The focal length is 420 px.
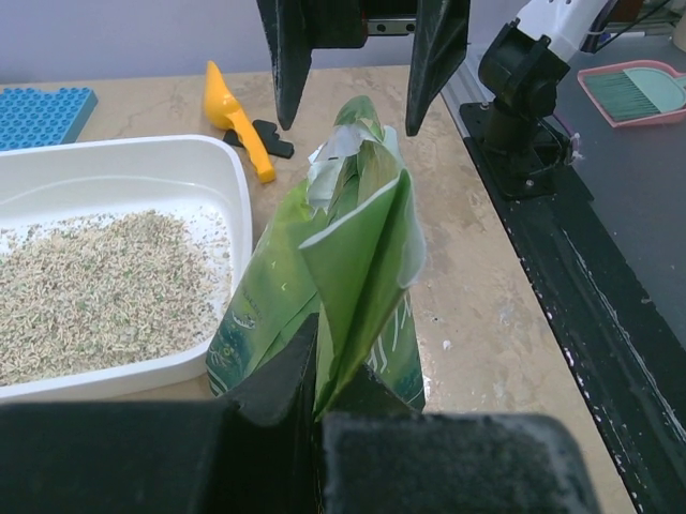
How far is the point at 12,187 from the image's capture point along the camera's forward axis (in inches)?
17.87

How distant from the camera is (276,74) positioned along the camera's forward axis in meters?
0.253

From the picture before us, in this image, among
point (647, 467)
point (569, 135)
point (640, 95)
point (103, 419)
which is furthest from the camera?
point (640, 95)

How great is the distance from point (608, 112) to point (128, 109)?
0.718m

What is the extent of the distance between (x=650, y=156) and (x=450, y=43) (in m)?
0.466

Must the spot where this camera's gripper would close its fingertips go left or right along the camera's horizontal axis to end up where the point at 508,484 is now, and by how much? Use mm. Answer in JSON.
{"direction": "right", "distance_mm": 20}

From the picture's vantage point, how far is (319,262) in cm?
8.1

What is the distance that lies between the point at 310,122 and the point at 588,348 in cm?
45.7

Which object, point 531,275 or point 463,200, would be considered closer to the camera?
point 531,275

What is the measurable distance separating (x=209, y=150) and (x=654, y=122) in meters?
0.618

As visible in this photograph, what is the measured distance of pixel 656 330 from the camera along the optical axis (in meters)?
0.400

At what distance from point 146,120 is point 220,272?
12.46 inches

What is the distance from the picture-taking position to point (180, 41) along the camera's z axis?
673 mm

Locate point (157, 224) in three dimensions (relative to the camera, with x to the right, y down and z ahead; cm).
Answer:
(-21.7, -4.1, 46.7)

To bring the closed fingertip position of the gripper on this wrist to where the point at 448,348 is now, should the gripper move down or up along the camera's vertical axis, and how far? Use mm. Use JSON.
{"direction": "down", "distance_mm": 59}

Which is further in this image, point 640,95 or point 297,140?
point 640,95

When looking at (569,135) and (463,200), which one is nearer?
(463,200)

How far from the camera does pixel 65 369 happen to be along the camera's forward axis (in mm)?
370

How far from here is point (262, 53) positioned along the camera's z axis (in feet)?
2.296

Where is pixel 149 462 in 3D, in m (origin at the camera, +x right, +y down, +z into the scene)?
(-0.015, 0.015, 0.031)

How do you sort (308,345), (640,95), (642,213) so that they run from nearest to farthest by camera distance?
(308,345), (642,213), (640,95)

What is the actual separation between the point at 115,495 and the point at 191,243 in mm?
460

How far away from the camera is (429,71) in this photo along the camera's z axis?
23.6 centimetres

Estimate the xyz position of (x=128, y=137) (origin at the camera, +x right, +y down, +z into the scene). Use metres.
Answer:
(-0.311, -0.172, 0.581)

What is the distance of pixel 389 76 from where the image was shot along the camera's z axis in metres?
0.694

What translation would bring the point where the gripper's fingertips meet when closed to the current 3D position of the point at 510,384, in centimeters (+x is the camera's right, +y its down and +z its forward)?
(15.3, 8.8, 22.5)

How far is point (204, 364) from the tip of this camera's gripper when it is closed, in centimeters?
21.0
